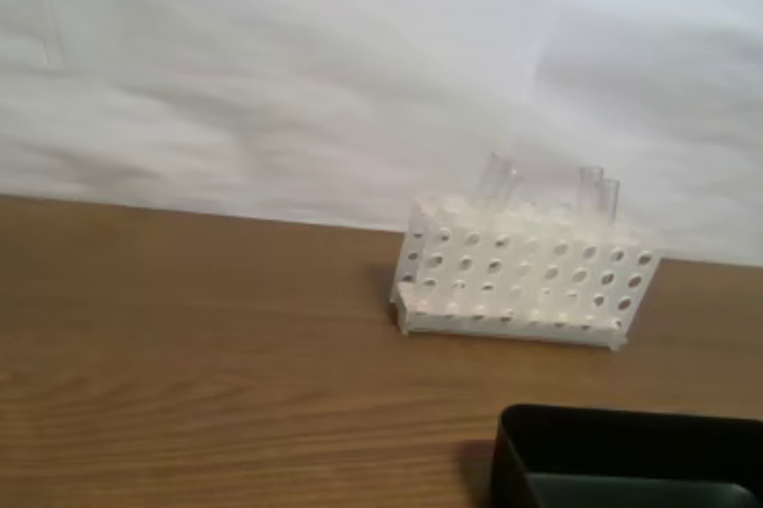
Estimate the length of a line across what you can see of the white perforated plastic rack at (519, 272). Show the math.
Real span ~ 18.3 cm
Opposite edges: (405, 242), (657, 262)
Span in the image = sqrt((657 - 405)**2 + (262 - 242)**2) = 253 px
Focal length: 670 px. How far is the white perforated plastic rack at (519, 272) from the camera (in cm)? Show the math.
Depth = focal length * real span / span in the image = 670 * 18.3 / 253 = 48.5 cm
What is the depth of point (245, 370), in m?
0.435
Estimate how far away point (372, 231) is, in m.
0.661
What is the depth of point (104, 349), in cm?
43.2
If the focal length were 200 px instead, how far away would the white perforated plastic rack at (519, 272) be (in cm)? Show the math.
Depth = focal length * real span / span in the image = 200 * 18.3 / 253 = 14.5 cm
